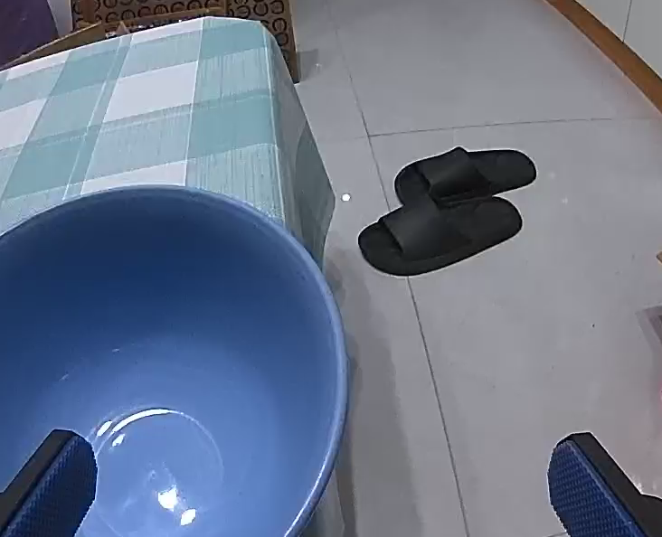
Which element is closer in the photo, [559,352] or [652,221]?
[559,352]

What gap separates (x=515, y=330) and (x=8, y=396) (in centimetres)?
70.1

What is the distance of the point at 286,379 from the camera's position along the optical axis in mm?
193

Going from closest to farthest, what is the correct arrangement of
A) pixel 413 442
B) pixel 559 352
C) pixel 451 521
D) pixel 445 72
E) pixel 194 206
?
1. pixel 194 206
2. pixel 451 521
3. pixel 413 442
4. pixel 559 352
5. pixel 445 72

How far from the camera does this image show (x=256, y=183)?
1.098 ft

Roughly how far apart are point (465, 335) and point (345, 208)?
12.84 inches

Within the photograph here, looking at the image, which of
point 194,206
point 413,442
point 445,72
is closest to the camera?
point 194,206

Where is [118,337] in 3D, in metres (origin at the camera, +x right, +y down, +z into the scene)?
(-0.092, 0.030, 0.229)

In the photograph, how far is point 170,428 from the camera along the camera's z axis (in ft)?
0.716

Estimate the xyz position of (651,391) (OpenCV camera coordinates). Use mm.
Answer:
(457, 172, 681)

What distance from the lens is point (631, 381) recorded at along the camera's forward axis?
69.8 cm

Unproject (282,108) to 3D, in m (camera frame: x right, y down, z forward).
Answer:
(-0.037, -0.122, 0.413)

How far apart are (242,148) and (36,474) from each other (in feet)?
0.975

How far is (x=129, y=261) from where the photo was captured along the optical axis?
0.710 feet

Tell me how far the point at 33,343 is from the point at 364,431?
0.536m

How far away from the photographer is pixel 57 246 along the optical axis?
0.207 m

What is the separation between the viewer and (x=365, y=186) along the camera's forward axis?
1002mm

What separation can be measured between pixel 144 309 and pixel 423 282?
65.5 cm

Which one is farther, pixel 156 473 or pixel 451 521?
pixel 451 521

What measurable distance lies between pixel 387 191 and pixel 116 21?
0.721m

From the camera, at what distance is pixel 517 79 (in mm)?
1237

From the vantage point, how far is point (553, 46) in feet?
4.439

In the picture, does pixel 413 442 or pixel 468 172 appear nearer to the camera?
pixel 413 442
